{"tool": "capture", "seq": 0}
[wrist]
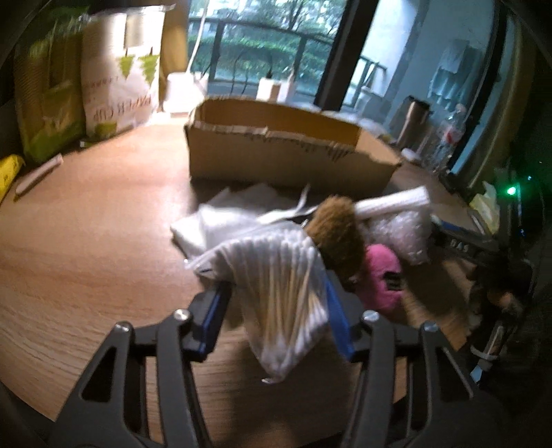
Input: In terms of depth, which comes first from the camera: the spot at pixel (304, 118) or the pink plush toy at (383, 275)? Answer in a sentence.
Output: In this photo, of the spot at pixel (304, 118) and the pink plush toy at (383, 275), the one closer to the camera is the pink plush toy at (383, 275).
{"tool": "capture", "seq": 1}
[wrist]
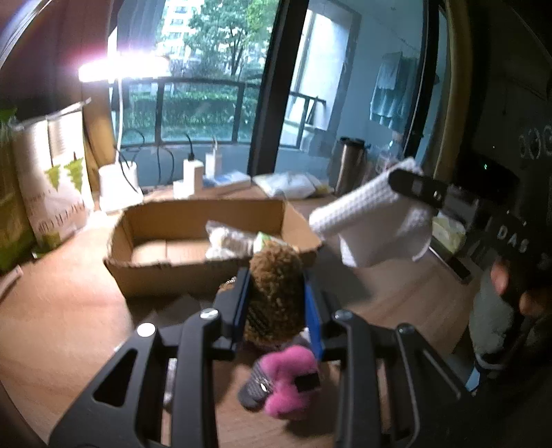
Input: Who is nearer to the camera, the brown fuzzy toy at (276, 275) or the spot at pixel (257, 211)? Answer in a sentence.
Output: When the brown fuzzy toy at (276, 275) and the spot at pixel (257, 211) are compared by distance to the camera, the closer is the brown fuzzy toy at (276, 275).
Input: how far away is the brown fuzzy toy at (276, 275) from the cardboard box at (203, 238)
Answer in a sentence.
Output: The estimated distance from the brown fuzzy toy at (276, 275) to the cardboard box at (203, 238) is 24.6 cm.
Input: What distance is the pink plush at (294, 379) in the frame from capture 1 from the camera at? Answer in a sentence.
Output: Along the camera's viewing axis, the pink plush at (294, 379) in the frame from capture 1 is 13.9 cm out.
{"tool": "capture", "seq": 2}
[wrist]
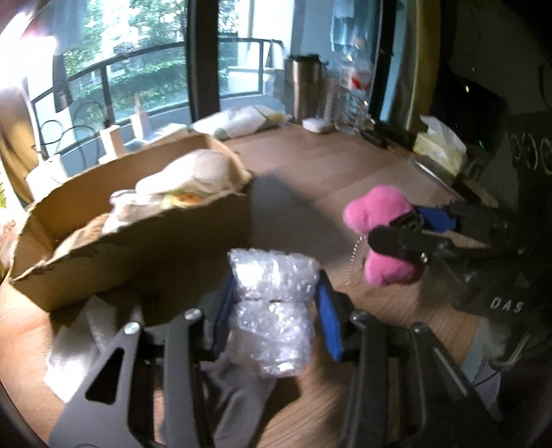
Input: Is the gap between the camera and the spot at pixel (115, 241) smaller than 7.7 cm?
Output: No
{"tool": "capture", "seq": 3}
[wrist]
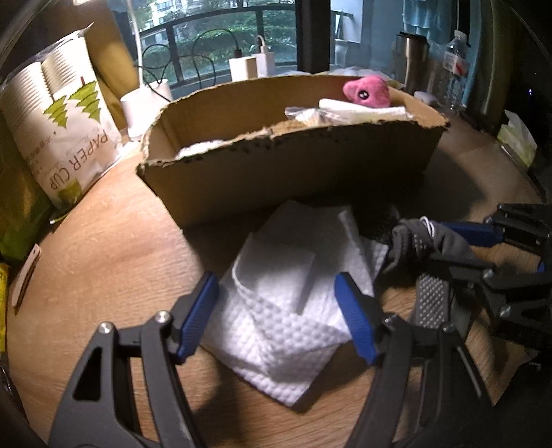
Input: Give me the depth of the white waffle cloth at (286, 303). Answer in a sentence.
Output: The estimated depth of the white waffle cloth at (286, 303) from the camera is 10.8 cm.
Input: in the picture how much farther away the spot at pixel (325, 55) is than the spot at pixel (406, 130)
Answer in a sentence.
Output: How much farther the spot at pixel (325, 55) is than the spot at pixel (406, 130) from the camera: 29.4 cm.
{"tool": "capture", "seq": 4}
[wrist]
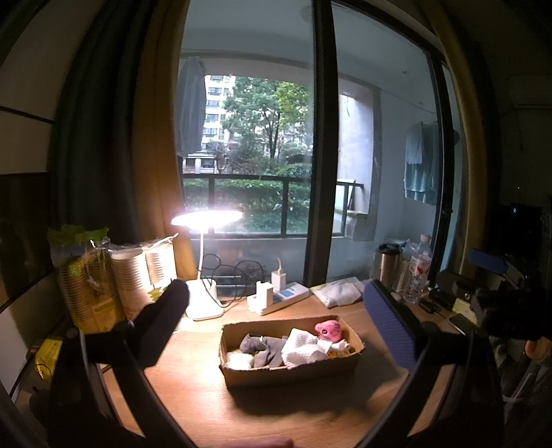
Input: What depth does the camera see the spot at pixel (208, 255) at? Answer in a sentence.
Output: As far as I can tell, the spot at pixel (208, 255) is 67.3 cm from the camera.
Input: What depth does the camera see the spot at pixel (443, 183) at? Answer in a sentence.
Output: The depth at the spot at pixel (443, 183) is 88.9 cm.
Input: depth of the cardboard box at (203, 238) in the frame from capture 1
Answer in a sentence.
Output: The distance between the lens and the cardboard box at (203, 238) in the frame from capture 1 is 32.6 cm.
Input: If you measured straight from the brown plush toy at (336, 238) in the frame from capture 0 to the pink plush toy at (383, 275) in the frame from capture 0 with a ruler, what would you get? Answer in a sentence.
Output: As the crow flies, the brown plush toy at (336, 238) in the frame from capture 0 to the pink plush toy at (383, 275) in the frame from capture 0 is 5.3 cm.
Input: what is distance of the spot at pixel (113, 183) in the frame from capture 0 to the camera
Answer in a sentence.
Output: Relative to the camera, the spot at pixel (113, 183) in the frame from capture 0 sits at a depth of 18.7 cm.
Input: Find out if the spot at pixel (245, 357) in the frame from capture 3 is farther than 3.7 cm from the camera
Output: Yes
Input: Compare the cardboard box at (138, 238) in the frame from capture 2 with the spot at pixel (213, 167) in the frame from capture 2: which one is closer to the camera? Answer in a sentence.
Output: Out of the cardboard box at (138, 238) in the frame from capture 2 and the spot at pixel (213, 167) in the frame from capture 2, closest to the camera is the cardboard box at (138, 238) in the frame from capture 2.
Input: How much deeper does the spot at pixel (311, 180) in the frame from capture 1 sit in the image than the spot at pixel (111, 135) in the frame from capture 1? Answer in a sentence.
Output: Seen from the camera, the spot at pixel (311, 180) in the frame from capture 1 lies further off than the spot at pixel (111, 135) in the frame from capture 1 by about 22.0 cm.
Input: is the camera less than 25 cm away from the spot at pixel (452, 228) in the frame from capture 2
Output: Yes
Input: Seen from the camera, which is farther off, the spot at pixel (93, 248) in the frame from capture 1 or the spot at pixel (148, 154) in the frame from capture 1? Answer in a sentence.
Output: Seen from the camera, of the spot at pixel (93, 248) in the frame from capture 1 and the spot at pixel (148, 154) in the frame from capture 1 the further one is the spot at pixel (148, 154) in the frame from capture 1.
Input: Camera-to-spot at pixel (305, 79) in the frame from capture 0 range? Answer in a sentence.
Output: In camera coordinates, the spot at pixel (305, 79) in the frame from capture 0 has a depth of 178.8 cm.
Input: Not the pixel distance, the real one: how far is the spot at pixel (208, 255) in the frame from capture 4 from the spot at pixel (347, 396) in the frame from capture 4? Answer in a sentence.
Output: The distance of the spot at pixel (208, 255) in the frame from capture 4 from the spot at pixel (347, 396) in the frame from capture 4 is about 57.4 cm.
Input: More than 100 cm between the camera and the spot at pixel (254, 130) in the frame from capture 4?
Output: No
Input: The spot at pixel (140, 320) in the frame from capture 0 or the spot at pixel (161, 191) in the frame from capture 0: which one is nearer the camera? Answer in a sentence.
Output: Measured from the camera, the closer of the spot at pixel (140, 320) in the frame from capture 0 and the spot at pixel (161, 191) in the frame from capture 0 is the spot at pixel (140, 320) in the frame from capture 0.
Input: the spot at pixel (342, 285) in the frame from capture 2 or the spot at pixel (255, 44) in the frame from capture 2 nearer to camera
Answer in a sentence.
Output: The nearer to the camera, of the spot at pixel (342, 285) in the frame from capture 2 and the spot at pixel (255, 44) in the frame from capture 2, is the spot at pixel (342, 285) in the frame from capture 2.
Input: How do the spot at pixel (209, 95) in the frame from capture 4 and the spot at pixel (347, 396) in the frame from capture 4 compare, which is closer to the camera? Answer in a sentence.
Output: Of the spot at pixel (209, 95) in the frame from capture 4 and the spot at pixel (347, 396) in the frame from capture 4, the camera is closer to the spot at pixel (347, 396) in the frame from capture 4.
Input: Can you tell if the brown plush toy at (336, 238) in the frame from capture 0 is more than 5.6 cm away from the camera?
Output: Yes
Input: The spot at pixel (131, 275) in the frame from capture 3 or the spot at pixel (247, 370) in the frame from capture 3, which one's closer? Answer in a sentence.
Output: In the depth comparison of the spot at pixel (247, 370) in the frame from capture 3 and the spot at pixel (131, 275) in the frame from capture 3, the closer one is the spot at pixel (247, 370) in the frame from capture 3.
